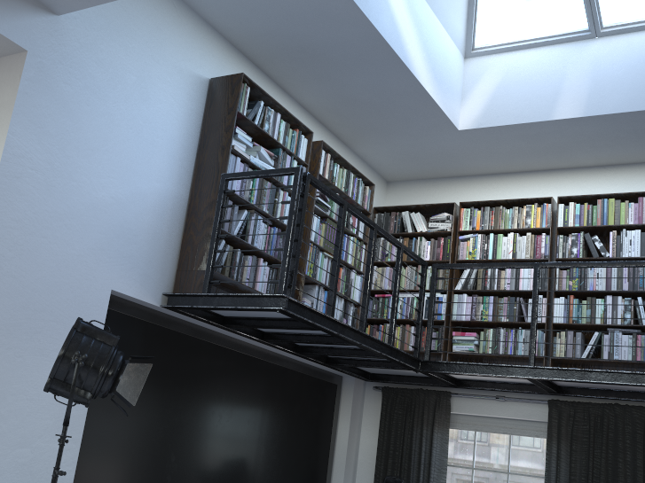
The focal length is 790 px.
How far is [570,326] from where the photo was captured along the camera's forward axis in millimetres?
6807

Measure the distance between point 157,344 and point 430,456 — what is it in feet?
10.1

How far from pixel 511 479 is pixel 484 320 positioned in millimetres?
1400

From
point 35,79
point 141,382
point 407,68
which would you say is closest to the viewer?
point 141,382

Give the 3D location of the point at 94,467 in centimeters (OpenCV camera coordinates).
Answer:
(-139, 138, 473)

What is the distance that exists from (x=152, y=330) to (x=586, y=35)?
4.24m

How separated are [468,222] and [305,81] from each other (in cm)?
217

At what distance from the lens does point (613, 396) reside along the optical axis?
6614mm

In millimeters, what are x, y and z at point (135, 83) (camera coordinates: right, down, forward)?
(-1198, -1011, 4978)

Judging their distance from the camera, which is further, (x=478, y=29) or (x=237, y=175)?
(x=478, y=29)

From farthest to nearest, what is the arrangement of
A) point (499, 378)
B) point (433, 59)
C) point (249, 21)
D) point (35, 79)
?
point (499, 378), point (433, 59), point (249, 21), point (35, 79)

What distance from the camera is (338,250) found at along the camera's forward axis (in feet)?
17.6

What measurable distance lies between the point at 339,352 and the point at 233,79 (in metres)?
2.32

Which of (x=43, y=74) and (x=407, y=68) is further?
(x=407, y=68)

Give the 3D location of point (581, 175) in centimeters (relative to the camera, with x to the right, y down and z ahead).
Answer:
(237, -60, 737)

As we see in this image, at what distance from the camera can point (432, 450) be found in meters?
7.17

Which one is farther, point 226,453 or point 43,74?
point 226,453

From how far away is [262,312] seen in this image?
17.3 feet

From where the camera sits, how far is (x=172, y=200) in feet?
17.3

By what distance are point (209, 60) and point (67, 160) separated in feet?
5.32

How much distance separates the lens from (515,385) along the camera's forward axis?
7016 mm

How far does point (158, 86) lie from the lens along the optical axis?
517 cm

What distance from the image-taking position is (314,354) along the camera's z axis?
643 cm
